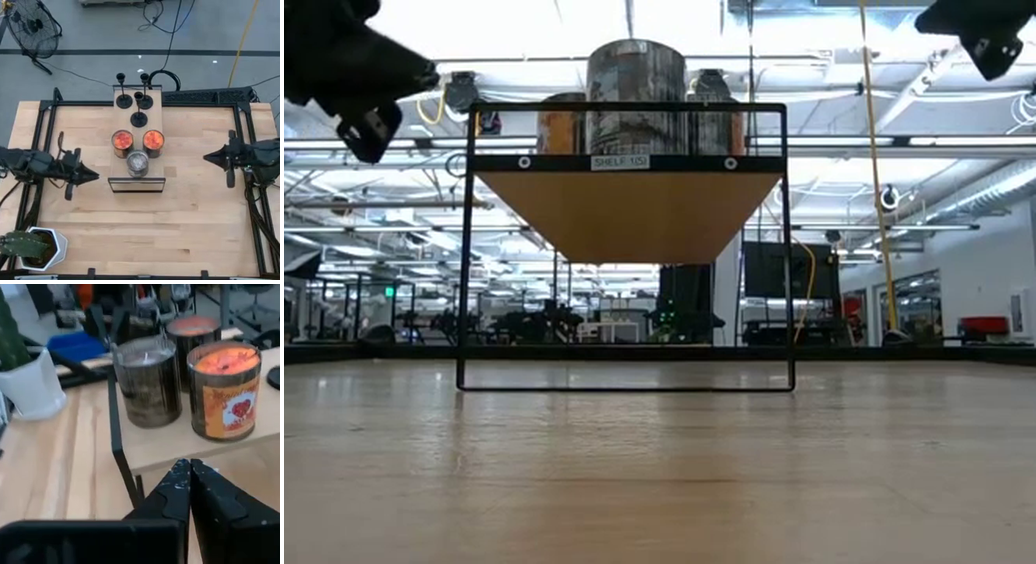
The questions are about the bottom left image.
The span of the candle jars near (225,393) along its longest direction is 0.115 m.
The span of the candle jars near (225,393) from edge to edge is 0.071 m.
